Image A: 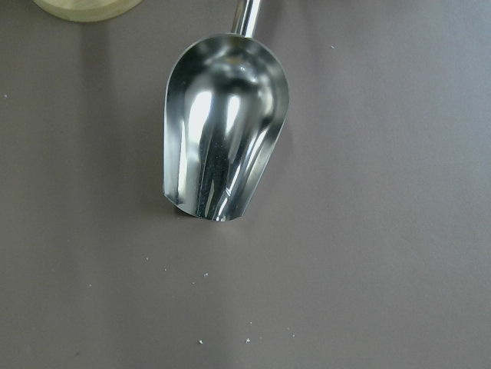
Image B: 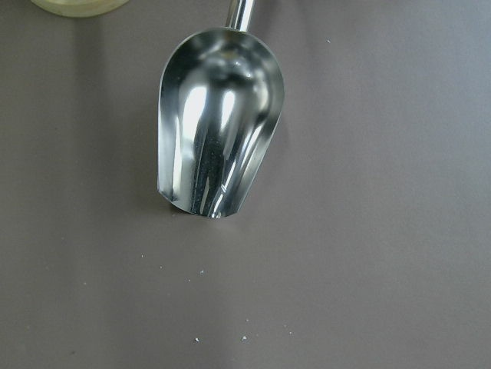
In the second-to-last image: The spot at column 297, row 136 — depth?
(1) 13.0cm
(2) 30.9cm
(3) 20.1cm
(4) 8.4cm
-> 2
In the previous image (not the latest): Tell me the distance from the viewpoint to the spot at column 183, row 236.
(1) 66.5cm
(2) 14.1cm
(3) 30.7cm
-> 3
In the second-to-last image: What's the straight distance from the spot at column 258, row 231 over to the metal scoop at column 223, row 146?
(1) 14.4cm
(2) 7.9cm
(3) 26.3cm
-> 2
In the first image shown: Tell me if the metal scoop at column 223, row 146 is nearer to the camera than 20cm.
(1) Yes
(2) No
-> 2
